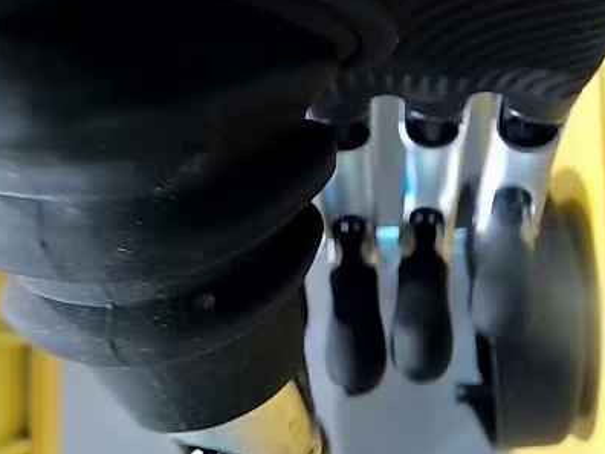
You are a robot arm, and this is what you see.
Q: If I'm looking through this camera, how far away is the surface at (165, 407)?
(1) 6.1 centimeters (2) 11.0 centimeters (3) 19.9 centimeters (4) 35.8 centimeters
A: (2) 11.0 centimeters
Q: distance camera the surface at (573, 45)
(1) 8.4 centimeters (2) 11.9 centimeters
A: (1) 8.4 centimeters
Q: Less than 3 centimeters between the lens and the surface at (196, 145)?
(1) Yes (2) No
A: (2) No
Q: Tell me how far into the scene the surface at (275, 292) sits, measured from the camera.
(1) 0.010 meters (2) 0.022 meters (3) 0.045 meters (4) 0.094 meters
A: (4) 0.094 meters
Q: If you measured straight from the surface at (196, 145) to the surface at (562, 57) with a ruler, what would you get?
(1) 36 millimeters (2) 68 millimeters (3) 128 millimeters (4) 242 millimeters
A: (2) 68 millimeters
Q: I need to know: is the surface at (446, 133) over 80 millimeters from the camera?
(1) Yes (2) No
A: (1) Yes
